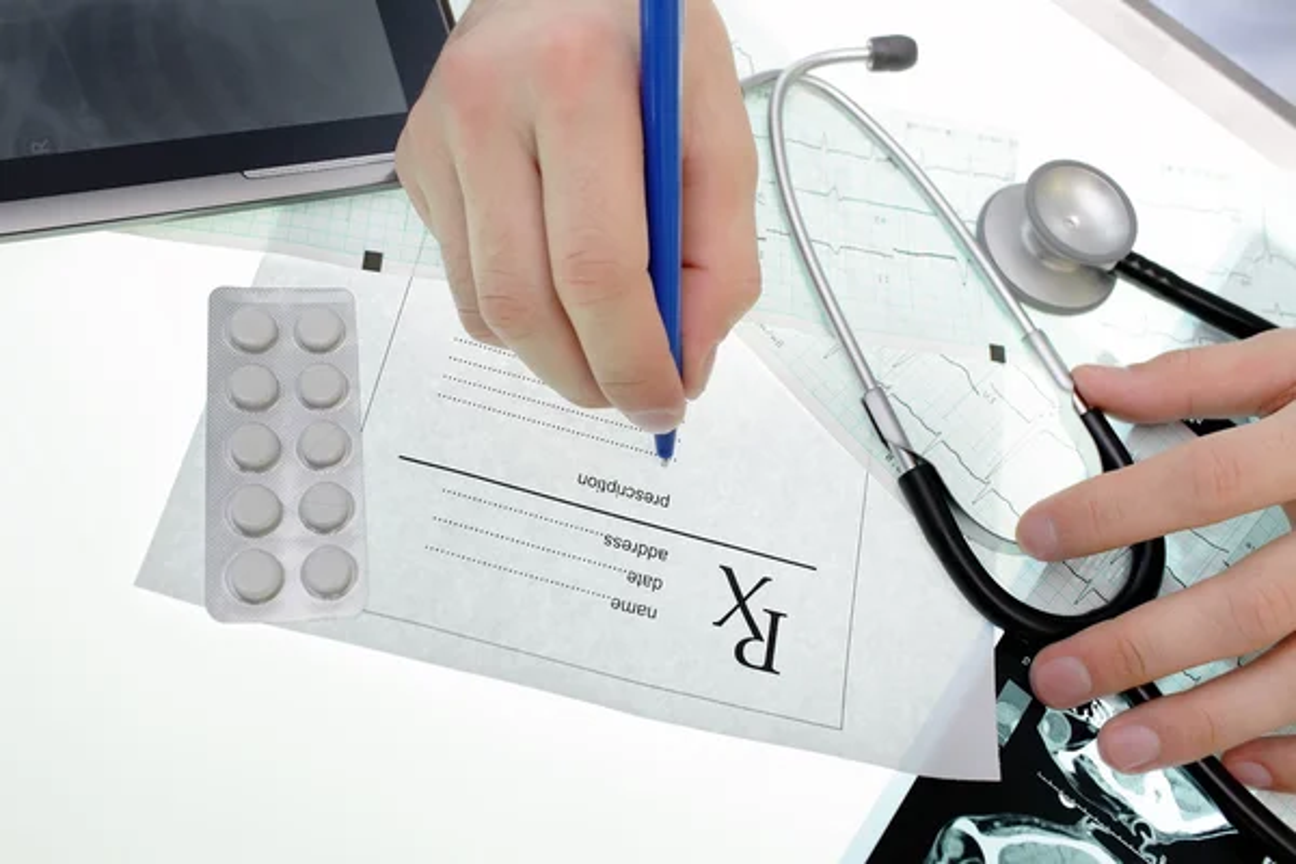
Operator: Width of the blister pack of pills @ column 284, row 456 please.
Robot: 3.9 cm
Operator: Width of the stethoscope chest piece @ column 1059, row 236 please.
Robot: 4.3 cm
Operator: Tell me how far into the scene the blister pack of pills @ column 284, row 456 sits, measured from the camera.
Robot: 46.3 cm
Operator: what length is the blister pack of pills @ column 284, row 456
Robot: 8.5 cm
